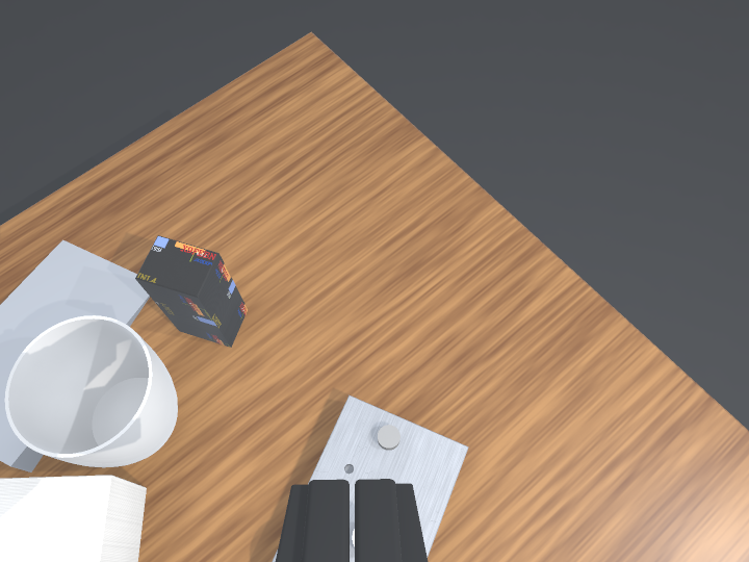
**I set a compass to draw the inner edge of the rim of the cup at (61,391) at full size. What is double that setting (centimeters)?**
7.4

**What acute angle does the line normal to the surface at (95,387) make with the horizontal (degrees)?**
17

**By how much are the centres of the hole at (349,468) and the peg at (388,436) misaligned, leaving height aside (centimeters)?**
3.0

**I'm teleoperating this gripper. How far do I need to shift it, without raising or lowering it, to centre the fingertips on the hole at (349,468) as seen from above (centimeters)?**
4.9

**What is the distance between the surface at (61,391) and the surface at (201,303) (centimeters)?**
10.8

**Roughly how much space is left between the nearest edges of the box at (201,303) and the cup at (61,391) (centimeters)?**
2.7

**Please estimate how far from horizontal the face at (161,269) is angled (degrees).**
0

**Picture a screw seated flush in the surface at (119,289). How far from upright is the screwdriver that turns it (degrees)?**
10

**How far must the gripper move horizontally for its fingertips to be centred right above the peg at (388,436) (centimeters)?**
6.5

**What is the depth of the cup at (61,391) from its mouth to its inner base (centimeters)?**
8.2

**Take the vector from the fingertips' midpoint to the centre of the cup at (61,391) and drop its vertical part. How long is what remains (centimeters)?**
17.7

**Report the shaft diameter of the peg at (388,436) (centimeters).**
1.4

